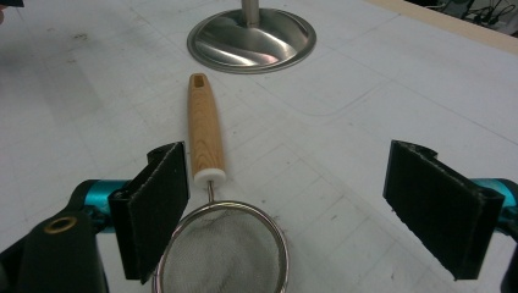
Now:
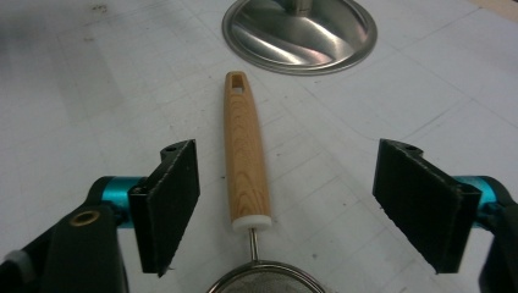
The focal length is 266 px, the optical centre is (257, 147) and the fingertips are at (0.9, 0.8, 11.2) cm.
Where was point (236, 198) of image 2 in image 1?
[196, 159]
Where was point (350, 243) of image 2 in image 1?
[292, 189]
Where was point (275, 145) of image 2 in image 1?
[231, 126]
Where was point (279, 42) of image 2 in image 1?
[234, 49]
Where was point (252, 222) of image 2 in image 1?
[208, 174]
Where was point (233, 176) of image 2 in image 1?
[194, 145]
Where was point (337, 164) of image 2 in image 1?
[282, 135]
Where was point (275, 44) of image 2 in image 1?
[231, 52]
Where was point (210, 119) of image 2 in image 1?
[177, 111]
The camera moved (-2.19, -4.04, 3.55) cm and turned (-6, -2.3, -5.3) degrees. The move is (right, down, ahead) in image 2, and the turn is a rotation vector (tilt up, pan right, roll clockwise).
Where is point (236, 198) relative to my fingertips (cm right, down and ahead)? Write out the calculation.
Same point in image 1: (196, 159)
Lens distortion: small
Without the rotation = (196, 159) rotated by (6, 2.3, 5.3) degrees = (207, 126)
Parallax in y = 126 - 198 = -72 px
Pixels from centre = 126 - 147 = -21 px
Depth = (focal length × move down - pixels from centre × move ahead) / parallax = (266 × (-4.04) - (-21) × 3.55) / (-72) = (-1074.64 - (-74.55)) / (-72) = -1000.09 / (-72) = 13.9 cm
Right of the camera = (x - centre x) × depth / focal length = (236 - 257) × 13.9 / 266 = -1.1 cm
Down from the camera = (y - centre y) × depth / focal length = (198 - 147) × 13.9 / 266 = 2.7 cm
From the fingertips = (right, down, depth) - fingertips = (-1.1, 2.7, 13.9) - (0.9, 0.8, 11.2) = (-2.0, 1.9, 2.7) cm
Between the fingers? no
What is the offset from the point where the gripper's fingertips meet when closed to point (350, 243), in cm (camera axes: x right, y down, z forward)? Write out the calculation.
Same point in image 1: (292, 189)
Lens distortion: small
Without the rotation = (292, 189) rotated by (6, 2.3, 5.3) degrees = (300, 165)
Parallax in y = 165 - 243 = -78 px
Pixels from centre = 165 - 147 = 18 px
Depth = (focal length × move down - pixels from centre × move ahead) / parallax = (266 × (-4.04) - 18 × 3.55) / (-78) = (-1074.64 - 63.9) / (-78) = -1138.54 / (-78) = 14.6 cm
Right of the camera = (x - centre x) × depth / focal length = (350 - 257) × 14.6 / 266 = 5.1 cm
Down from the camera = (y - centre y) × depth / focal length = (243 - 147) × 14.6 / 266 = 5.3 cm
From the fingertips = (right, down, depth) - fingertips = (5.1, 5.3, 14.6) - (0.9, 0.8, 11.2) = (4.2, 4.5, 3.4) cm
Between the fingers? no
